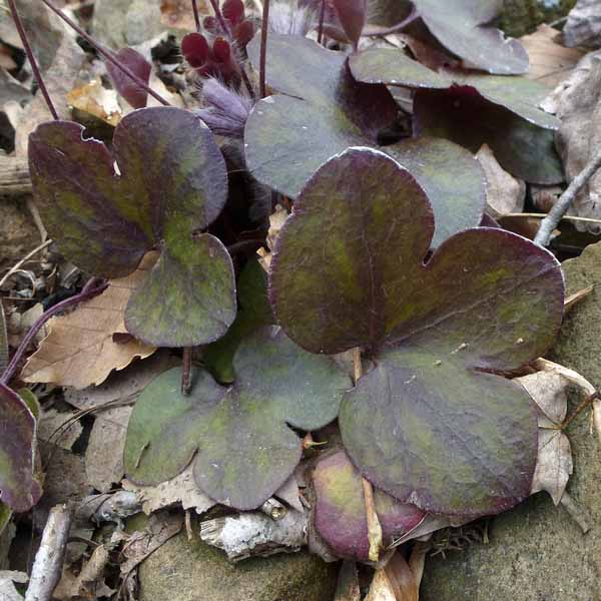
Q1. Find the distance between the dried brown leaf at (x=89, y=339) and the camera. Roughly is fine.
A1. 206 mm.

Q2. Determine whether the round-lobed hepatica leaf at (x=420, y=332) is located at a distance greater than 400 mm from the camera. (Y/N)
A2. N.

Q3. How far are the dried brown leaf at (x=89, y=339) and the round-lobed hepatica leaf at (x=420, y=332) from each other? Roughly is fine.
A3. 72 mm.

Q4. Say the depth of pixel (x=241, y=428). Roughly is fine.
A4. 183 mm.

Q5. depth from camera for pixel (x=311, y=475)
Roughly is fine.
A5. 183 mm.

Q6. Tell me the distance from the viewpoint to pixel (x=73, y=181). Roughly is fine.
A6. 190 mm.

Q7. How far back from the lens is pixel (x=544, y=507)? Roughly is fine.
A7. 177 mm.

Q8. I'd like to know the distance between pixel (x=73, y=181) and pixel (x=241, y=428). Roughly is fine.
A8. 58 mm.

